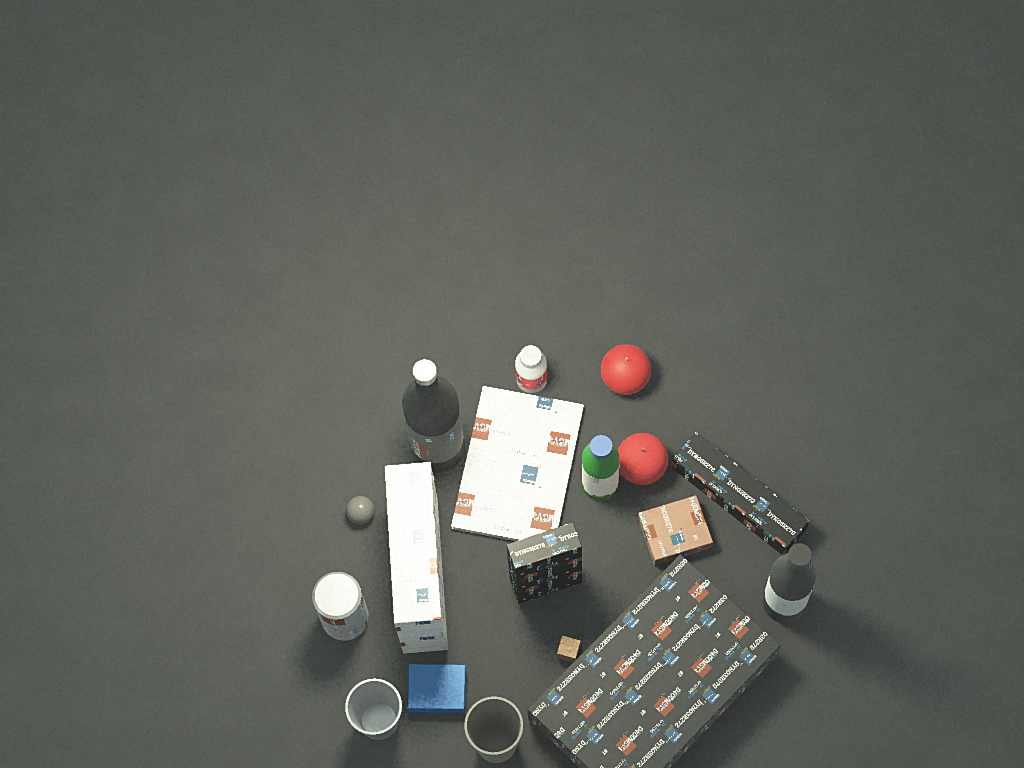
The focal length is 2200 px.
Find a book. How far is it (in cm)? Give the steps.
Position in the image: (517, 465)
Edges: (502, 538), (532, 395)
Size in the image = √((532 - 502)² + (538 - 395)²) = 146 px
True size ≈ 21.6 cm
Depth = focal length × true size / size in the image = 2200 × 21.6 / 146 = 325.5 cm
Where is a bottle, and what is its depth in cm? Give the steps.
Position in the image: (789, 585)
Edges: (769, 575), (811, 589)
Size in the image = √((811 - 769)² + (589 - 575)²) = 44 px
True size ≈ 5.9 cm
Depth = focal length × true size / size in the image = 2200 × 5.9 / 44 = 295.0 cm
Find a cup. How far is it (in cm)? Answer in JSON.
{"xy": [494, 728], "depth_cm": 300.1}
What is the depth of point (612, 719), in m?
2.945
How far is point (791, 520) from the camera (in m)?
3.056
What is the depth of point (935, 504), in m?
3.102
